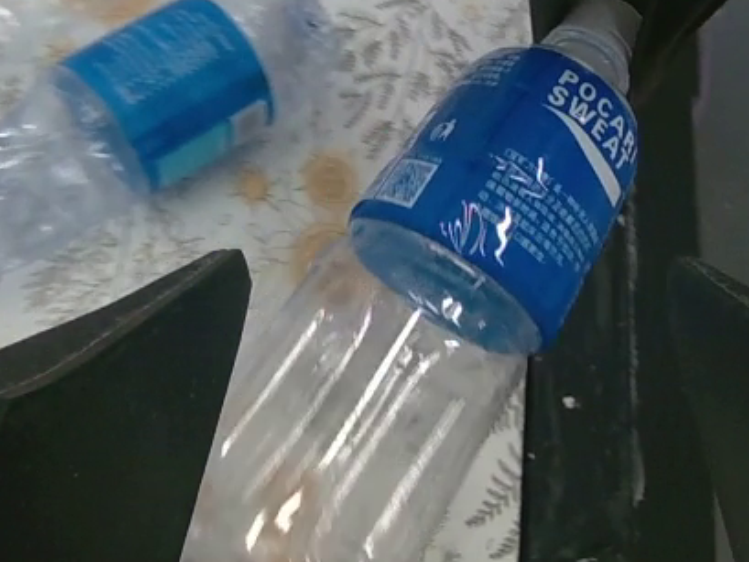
Are my fingertips within 2 centimetres of the blue label at pixel (515,176)?
a) No b) Yes
a
How far to the side of the end effector does the Pocari bottle at pixel (369,398) lie?
a) left 4 centimetres b) right 4 centimetres
a
How far in front of the tool tip does the Pocari bottle at pixel (369,398) sit along the tool axis, ignoring sideways offset?
a) 3 centimetres b) 2 centimetres c) 6 centimetres d) 1 centimetre
c
